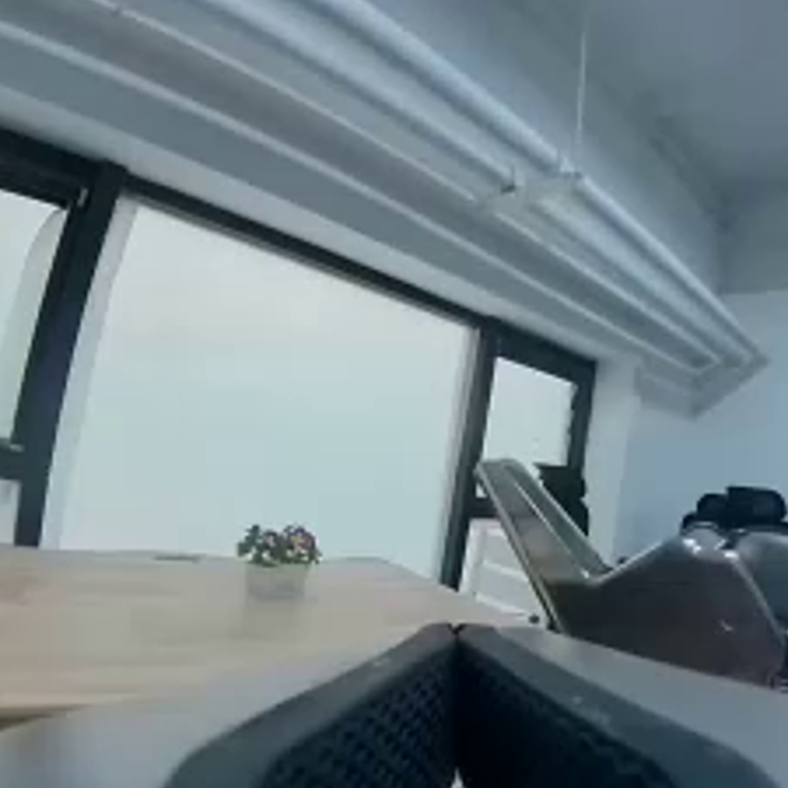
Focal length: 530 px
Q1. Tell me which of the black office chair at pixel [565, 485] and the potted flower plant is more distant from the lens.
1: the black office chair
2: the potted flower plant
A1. 1

